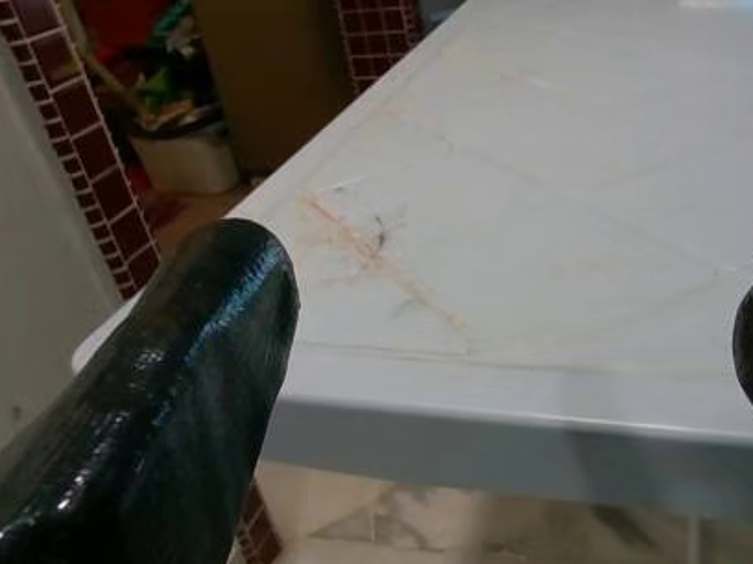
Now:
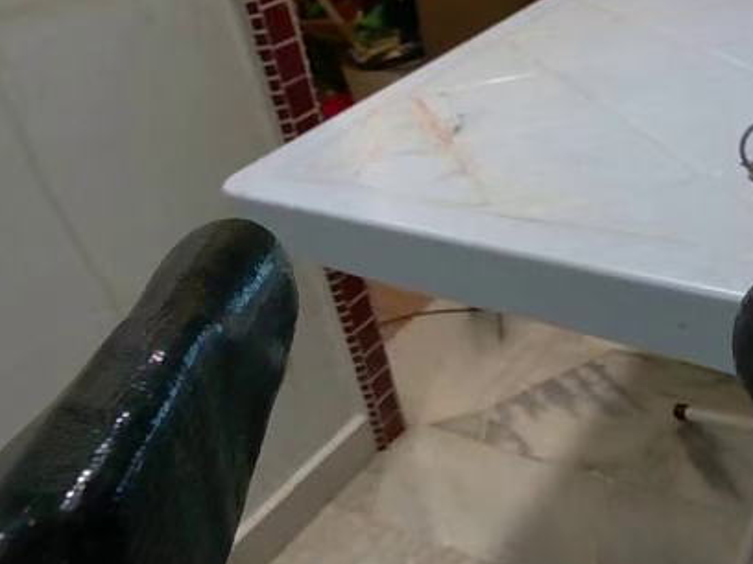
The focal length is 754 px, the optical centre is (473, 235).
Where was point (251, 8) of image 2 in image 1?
[38, 93]
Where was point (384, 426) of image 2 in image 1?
[258, 552]
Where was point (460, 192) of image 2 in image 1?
[434, 334]
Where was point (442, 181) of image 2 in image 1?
[399, 319]
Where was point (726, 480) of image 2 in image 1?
[637, 531]
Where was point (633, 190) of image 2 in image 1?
[657, 304]
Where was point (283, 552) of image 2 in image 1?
out of view
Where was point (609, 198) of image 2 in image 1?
[633, 319]
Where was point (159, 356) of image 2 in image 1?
on the gripper
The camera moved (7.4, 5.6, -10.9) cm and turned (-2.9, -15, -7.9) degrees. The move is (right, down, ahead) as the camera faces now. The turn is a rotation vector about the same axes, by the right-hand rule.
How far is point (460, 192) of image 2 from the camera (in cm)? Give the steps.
In image 1: (434, 334)
Lens distortion: small
Without the rotation = (434, 334) rotated by (2.9, 15, 7.9) degrees = (622, 304)
Shift in x = 622 - 460 = 162 px
Pixels from centre = 622 - 473 = 149 px
Depth = (focal length * move right - pixels from centre * move ahead) / shift = (754 * 7.4 - 149 * (-10.9)) / 162 = (5579.6 - (-1624.1)) / 162 = 7203.7 / 162 = 44.5 cm
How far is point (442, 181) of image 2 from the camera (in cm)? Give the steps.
In image 1: (399, 319)
Lens distortion: small
Without the rotation = (399, 319) rotated by (2.9, 15, 7.9) degrees = (589, 284)
Shift in x = 589 - 442 = 147 px
Pixels from centre = 589 - 473 = 116 px
Depth = (focal length * move right - pixels from centre * move ahead) / shift = (754 * 7.4 - 116 * (-10.9)) / 147 = (5579.6 - (-1264.4)) / 147 = 6844 / 147 = 46.6 cm
